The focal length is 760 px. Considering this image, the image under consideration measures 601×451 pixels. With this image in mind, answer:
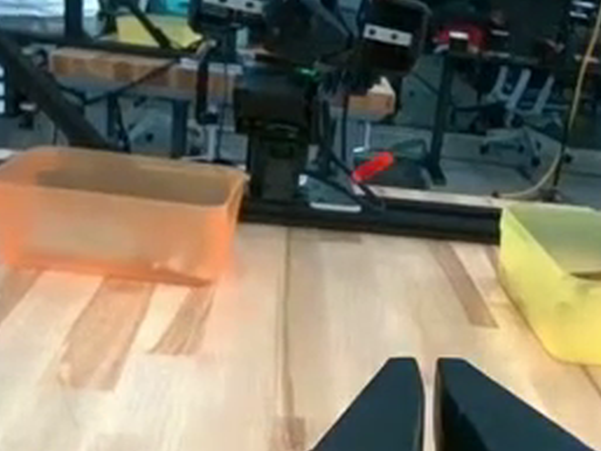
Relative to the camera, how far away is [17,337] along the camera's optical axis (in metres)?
0.459

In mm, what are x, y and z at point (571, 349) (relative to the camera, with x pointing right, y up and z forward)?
(190, -87, 514)

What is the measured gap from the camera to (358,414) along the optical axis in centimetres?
8.6

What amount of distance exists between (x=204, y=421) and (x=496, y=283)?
308 mm

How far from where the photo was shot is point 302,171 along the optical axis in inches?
29.10

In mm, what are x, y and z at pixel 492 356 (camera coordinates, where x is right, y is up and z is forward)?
(125, -85, 483)

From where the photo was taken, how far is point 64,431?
377 millimetres

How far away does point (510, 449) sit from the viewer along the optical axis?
0.075m

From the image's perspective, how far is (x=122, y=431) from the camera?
0.380m

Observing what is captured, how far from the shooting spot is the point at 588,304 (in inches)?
19.18

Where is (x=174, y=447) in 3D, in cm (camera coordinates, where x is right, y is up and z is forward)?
(-6.1, -10.8, 37.1)

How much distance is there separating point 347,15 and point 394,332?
0.236m

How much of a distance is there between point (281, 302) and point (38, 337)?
16.1 cm

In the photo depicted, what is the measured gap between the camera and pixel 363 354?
47.3 cm

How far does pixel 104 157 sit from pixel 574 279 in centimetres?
40.8

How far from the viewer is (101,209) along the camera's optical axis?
56.8cm

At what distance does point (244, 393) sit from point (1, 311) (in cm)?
17.3
